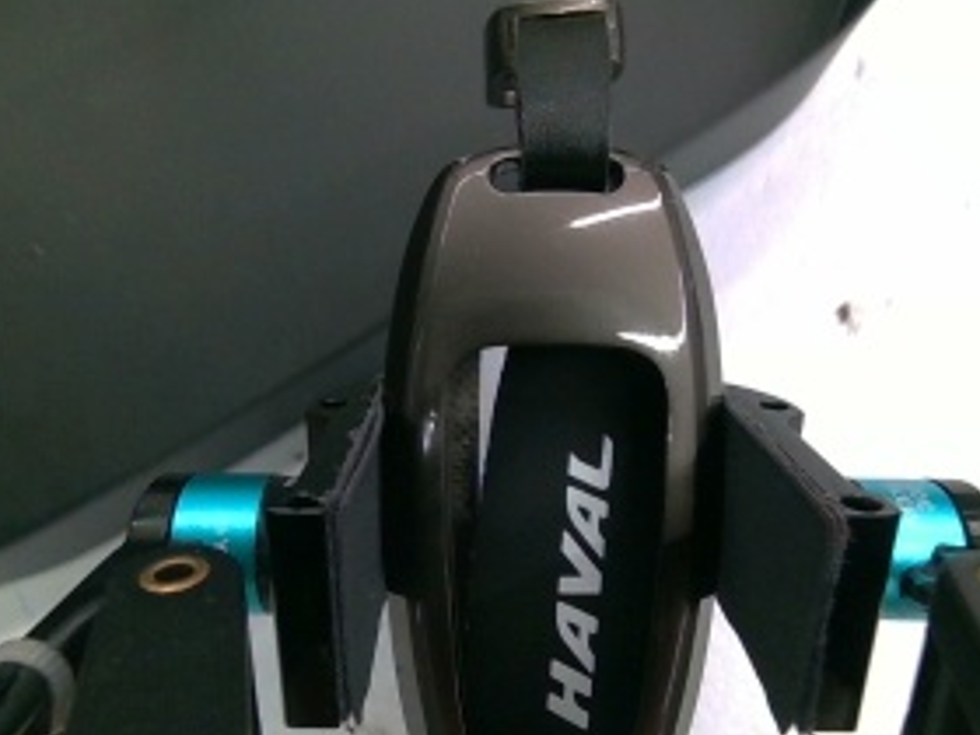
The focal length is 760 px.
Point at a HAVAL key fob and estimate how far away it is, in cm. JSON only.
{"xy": [544, 512], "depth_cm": 8.2}
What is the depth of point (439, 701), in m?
0.082
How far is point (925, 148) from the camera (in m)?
0.165
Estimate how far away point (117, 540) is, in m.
0.147
